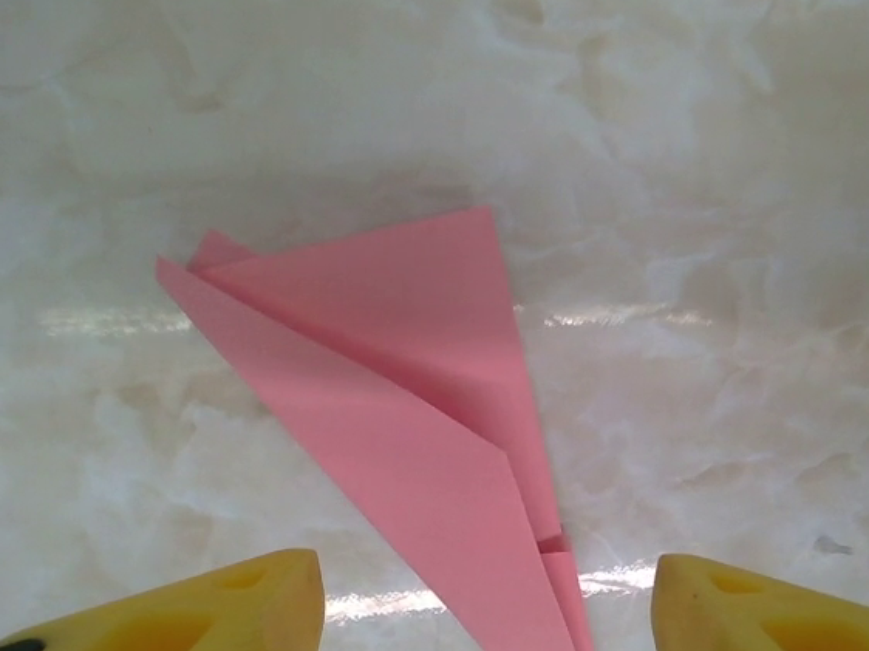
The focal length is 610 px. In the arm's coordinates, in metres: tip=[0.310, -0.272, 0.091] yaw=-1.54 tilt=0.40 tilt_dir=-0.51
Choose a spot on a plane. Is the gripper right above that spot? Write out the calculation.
Plane: pixel (416, 447)
Where the gripper would land: (429, 452)
Gap right in the picture ≈ -0.003 m
Gap up in the picture ≈ 0.001 m
Picture right, in the arm's axes = (cos(yaw), sin(yaw)) = (cos(-1.54), sin(-1.54)) = (0.031, -1.000)
Picture up, in the arm's axes = (-sin(yaw), cos(yaw)) = (1.000, 0.031)
Move = gap right × picture right + gap up × picture up = -0.003 × (0.031, -1.000) + 0.001 × (1.000, 0.031) = (0.001, 0.003) m
New position = tip + move = (0.310, -0.272) + (0.001, 0.003) = (0.311, -0.269) m
Length of the move = √(0.001² + 0.003²) = 0.003 m
Lined up (within 0.02 m)? 0.003 < 0.02, so yes
